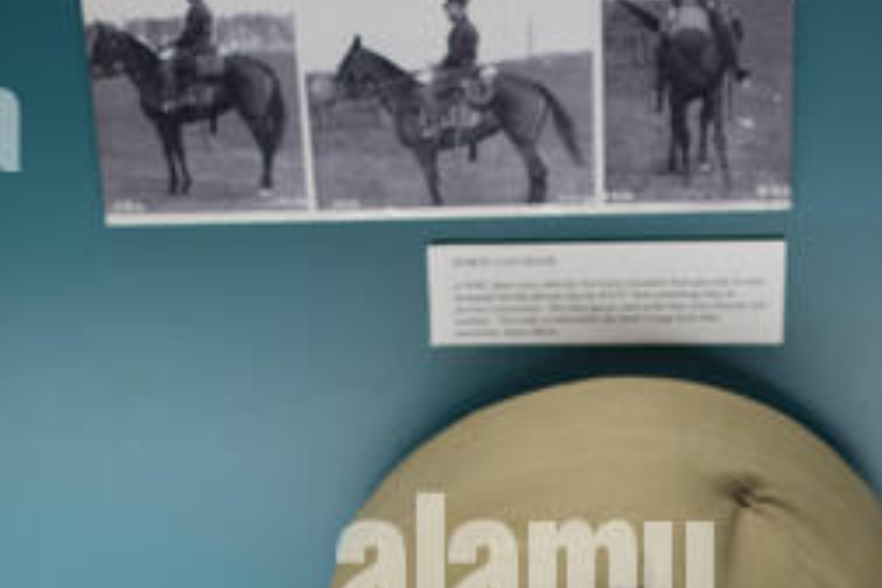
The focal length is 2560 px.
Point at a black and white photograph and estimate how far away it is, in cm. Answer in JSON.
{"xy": [439, 54], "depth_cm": 110.9}
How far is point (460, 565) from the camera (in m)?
1.03
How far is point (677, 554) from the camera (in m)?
1.00
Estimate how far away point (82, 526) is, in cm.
122.5
